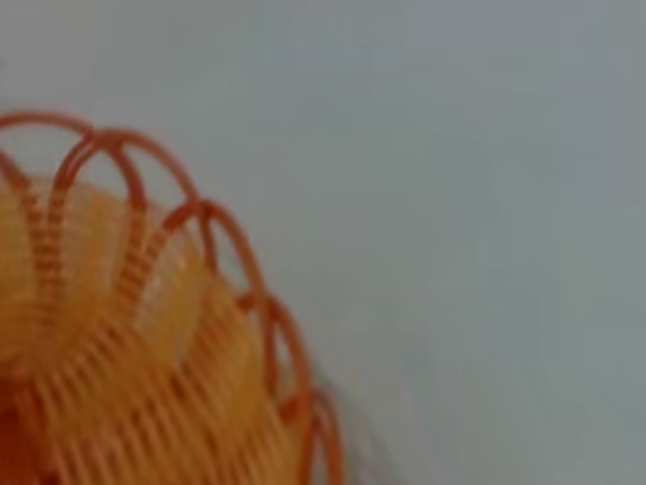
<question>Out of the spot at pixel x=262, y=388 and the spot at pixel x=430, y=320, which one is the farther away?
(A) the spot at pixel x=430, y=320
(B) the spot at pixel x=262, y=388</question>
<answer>(A)</answer>
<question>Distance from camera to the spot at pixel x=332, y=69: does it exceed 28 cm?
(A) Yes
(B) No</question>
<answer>(A)</answer>
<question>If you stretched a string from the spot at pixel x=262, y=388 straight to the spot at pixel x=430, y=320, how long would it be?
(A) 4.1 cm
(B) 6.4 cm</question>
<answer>(B)</answer>
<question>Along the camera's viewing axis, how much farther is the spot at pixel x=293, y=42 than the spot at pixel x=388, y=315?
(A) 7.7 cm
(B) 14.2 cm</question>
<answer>(A)</answer>
